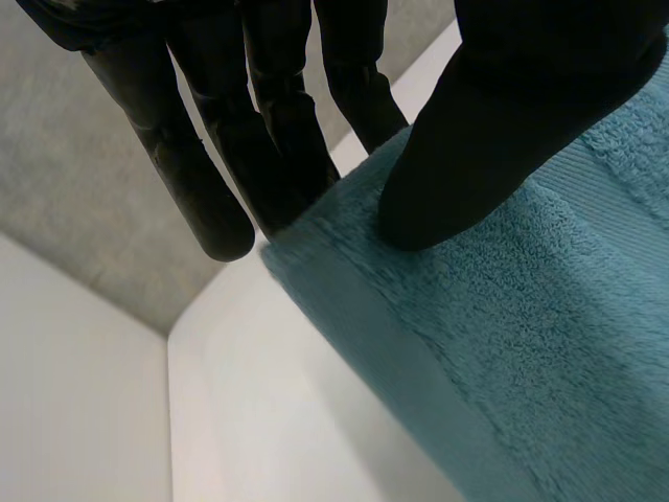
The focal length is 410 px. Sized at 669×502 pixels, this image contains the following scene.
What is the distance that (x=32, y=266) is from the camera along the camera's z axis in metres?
0.546

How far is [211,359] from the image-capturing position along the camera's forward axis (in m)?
0.492

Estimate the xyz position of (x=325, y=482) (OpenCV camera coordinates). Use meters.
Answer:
(-0.006, 0.148, 0.265)

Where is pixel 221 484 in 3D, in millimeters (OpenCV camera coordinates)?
(-93, 188, 333)

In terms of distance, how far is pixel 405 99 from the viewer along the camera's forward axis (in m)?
0.646

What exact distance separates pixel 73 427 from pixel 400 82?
660 mm

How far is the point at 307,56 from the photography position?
0.652 metres

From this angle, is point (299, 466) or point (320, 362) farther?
point (320, 362)

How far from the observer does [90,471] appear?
332 millimetres

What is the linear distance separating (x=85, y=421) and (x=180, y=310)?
0.315m

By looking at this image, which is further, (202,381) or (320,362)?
(202,381)

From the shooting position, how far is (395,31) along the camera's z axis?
69.6cm

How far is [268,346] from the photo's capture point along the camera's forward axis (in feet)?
1.374

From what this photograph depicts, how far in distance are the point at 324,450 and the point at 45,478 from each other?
0.208m

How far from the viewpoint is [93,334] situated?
51.4 centimetres

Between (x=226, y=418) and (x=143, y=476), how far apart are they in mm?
85

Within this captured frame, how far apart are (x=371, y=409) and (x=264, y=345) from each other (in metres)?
0.179

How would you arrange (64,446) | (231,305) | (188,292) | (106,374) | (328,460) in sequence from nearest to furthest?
1. (328,460)
2. (64,446)
3. (106,374)
4. (231,305)
5. (188,292)

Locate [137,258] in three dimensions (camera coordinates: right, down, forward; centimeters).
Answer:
(-30.9, 0.7, 63.7)

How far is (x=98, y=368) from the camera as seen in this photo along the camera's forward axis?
45.9cm

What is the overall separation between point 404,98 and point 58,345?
0.577m

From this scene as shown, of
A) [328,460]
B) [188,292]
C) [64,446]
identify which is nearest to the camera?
[328,460]
